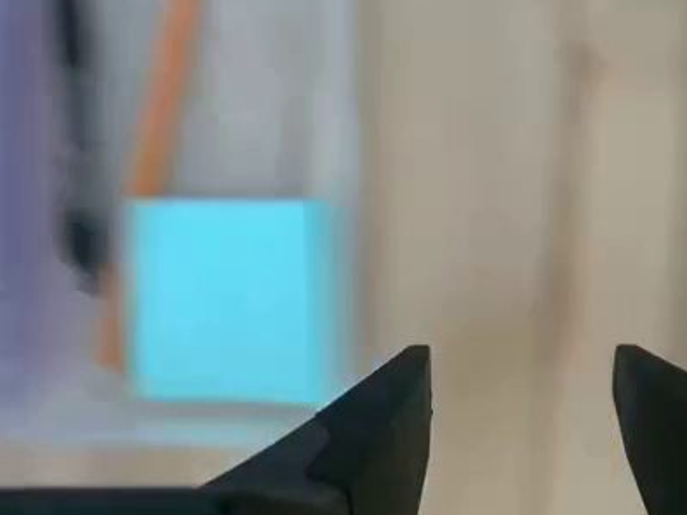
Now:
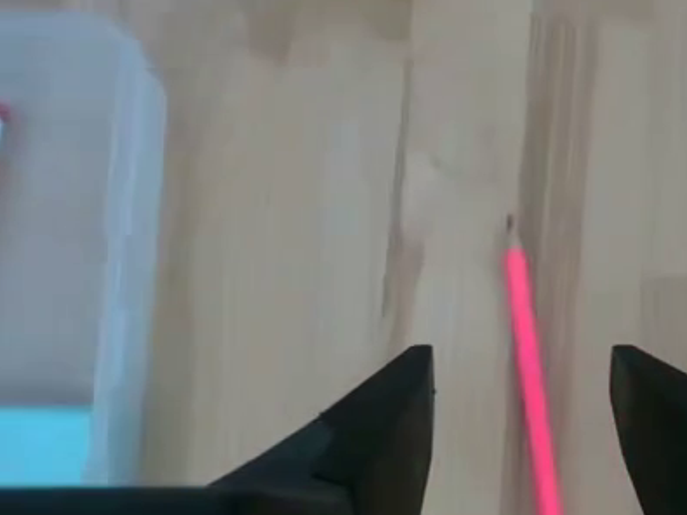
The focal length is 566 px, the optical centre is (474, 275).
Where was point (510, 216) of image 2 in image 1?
[685, 30]
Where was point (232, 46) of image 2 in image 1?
out of view
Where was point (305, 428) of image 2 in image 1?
on the gripper
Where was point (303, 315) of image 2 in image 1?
[492, 123]
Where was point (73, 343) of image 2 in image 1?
[290, 146]
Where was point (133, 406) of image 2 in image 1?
[345, 201]
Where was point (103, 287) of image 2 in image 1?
[311, 97]
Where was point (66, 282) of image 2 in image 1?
[279, 92]
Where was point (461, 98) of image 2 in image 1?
out of view
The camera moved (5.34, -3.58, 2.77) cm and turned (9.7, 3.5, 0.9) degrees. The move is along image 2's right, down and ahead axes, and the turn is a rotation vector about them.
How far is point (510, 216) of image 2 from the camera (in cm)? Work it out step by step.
Match in image 1: (685, 30)
Lens distortion: small
Without the rotation = (685, 30) rotated by (-9.7, -3.5, -0.9) degrees = (633, 138)
Disparity in x = 633 − 510 = 123 px
Pixels from centre = 633 − 474 = 159 px
Depth = (focal length × move right − pixels from centre × move ahead) ÷ disparity = (566 × 5.34 − 159 × 2.77) ÷ 123 = (3022.44 − 440.43) ÷ 123 = 2582.01 ÷ 123 = 21.0 cm
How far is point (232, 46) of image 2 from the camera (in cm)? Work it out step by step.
Match in image 1: out of view, so can't triangulate
Estimated depth ≈ 21.5 cm
